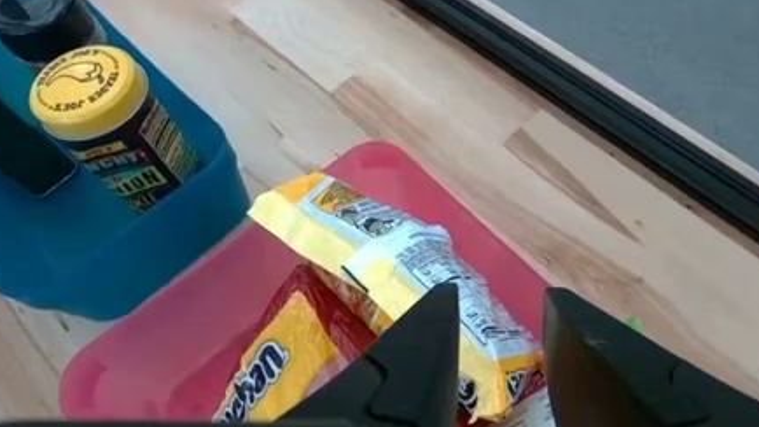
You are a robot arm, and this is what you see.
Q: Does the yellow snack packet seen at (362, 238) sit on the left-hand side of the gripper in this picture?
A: yes
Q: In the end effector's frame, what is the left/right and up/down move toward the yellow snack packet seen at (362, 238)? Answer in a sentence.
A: It's 4.2 cm left and 2.4 cm down.
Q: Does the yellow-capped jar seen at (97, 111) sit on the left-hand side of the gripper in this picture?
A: yes
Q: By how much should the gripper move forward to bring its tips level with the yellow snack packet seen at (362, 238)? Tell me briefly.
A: About 9.3 cm, forward only.
